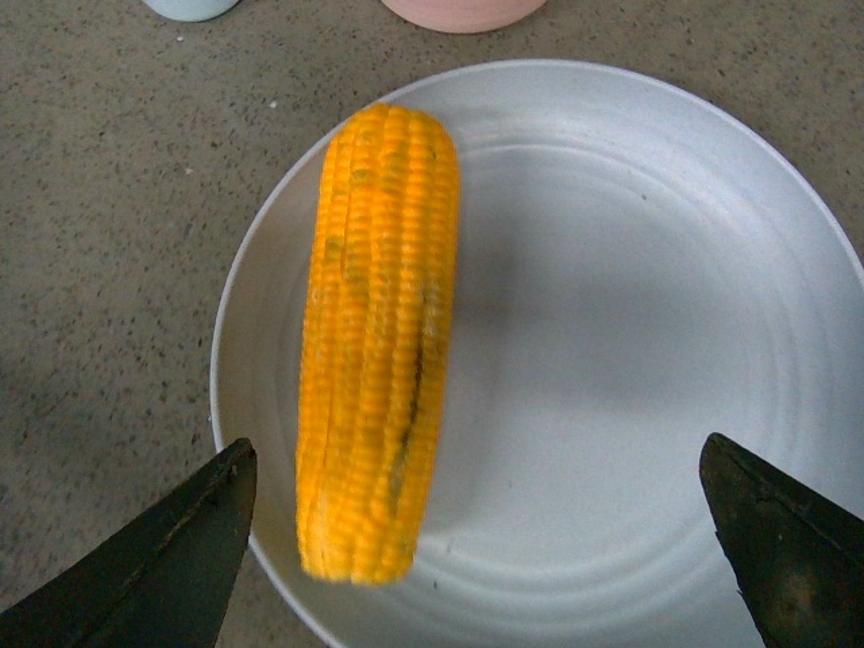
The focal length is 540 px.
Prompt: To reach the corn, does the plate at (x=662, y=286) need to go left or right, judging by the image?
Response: left

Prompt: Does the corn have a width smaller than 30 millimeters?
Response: nope

